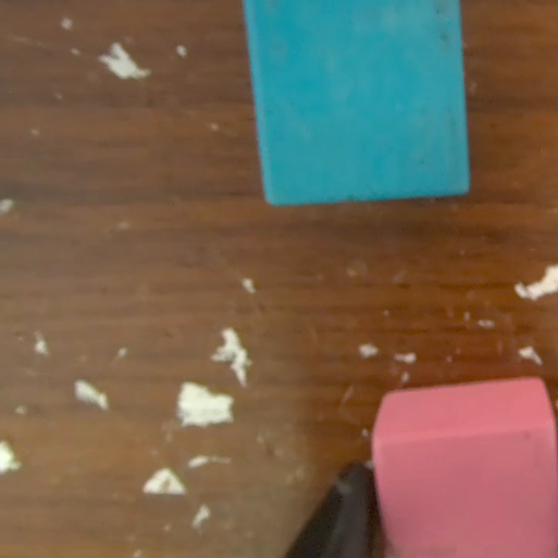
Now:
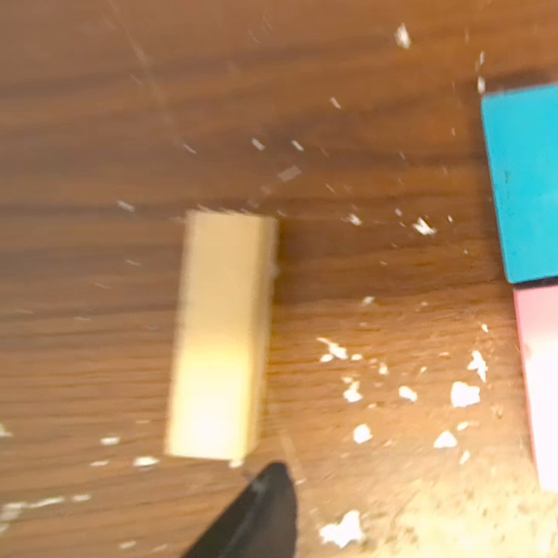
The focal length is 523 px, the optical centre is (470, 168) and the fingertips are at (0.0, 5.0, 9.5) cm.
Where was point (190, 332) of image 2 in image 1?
out of view
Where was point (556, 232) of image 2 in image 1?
[385, 100]
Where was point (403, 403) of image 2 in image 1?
[82, 411]
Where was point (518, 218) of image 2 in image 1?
[295, 55]
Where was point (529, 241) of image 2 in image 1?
[319, 112]
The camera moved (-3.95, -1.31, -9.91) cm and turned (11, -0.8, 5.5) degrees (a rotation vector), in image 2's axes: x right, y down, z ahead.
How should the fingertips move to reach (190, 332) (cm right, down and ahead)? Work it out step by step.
Same point in image 1: out of view, so can't triangulate
Estimated depth ≈ 17.2 cm
Right of the camera ≈ -9.2 cm
Down from the camera ≈ 5.0 cm
Offset = (right, down, depth) − fingertips = (-9.2, 5.0, 17.2) − (0.0, 5.0, 9.5) = (-9.2, 0.0, 7.7) cm
Between the fingers? no
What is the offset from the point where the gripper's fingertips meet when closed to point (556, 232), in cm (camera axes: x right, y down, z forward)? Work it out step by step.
Same point in image 1: (385, 100)
Lens distortion: small
Corrected for the turn = (385, 100) rotated by (-11, 0.8, -5.5) degrees = (392, 209)
Parallax in x = 392 − 556 = -164 px
Pixels from centre = 392 − 470 = -78 px
Depth = (focal length × move right − pixels from centre × move ahead) / parallax = (523 × (-3.95) − (-78) × (-9.91)) / (-164) = (-2065.85 − 772.98) / (-164) = -2838.83 / (-164) = 17.3 cm
Right of the camera = (x − centre x) × depth / focal length = (556 − 470) × 17.3 / 523 = 2.8 cm
Down from the camera = (y − centre y) × depth / focal length = (232 − 168) × 17.3 / 523 = 2.1 cm
Offset = (right, down, depth) − fingertips = (2.8, 2.1, 17.3) − (0.0, 5.0, 9.5) = (2.8, -2.9, 7.8) cm
Between the fingers? no
